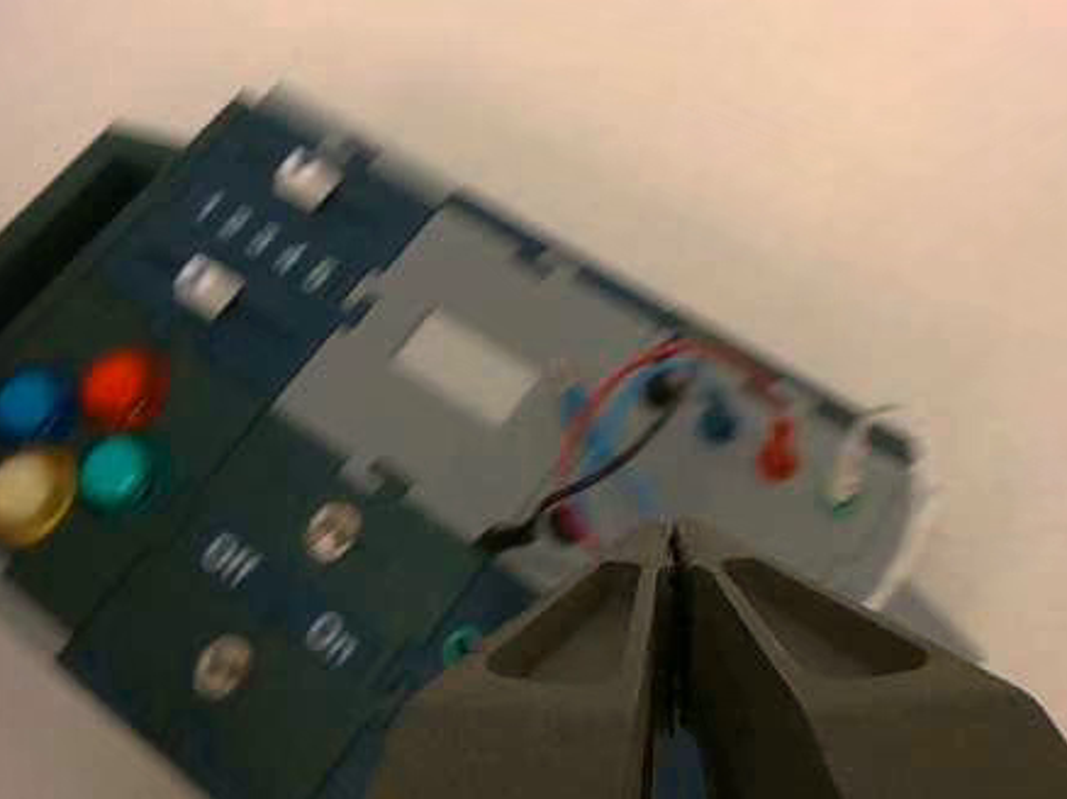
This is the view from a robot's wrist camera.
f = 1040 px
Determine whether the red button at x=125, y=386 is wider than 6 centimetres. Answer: Nope.
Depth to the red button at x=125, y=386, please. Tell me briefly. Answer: Somewhere near 36.3 centimetres.
